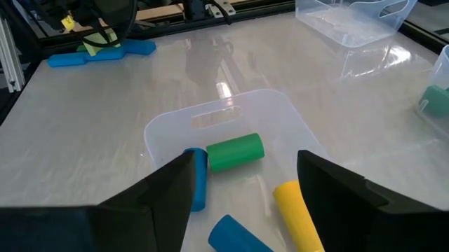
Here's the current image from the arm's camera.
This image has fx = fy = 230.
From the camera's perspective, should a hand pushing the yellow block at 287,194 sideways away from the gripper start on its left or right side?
left
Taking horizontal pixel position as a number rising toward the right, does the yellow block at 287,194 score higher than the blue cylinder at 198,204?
yes
